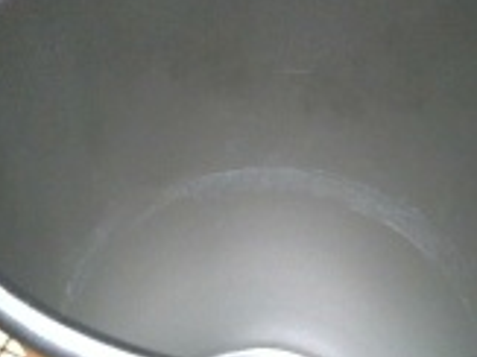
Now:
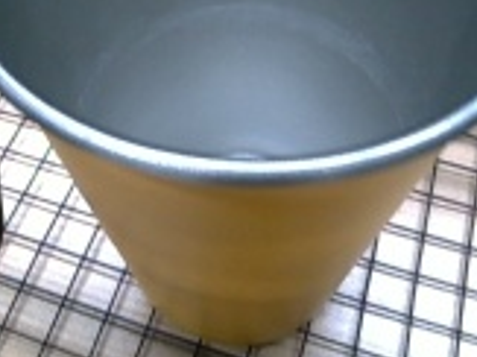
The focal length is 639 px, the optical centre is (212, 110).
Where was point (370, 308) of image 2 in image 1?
out of view
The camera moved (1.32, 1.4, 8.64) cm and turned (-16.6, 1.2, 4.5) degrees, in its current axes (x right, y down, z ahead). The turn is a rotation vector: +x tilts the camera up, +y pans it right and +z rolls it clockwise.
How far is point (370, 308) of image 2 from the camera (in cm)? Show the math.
Match in image 1: out of view, so can't triangulate
Estimated depth ≈ 17.3 cm
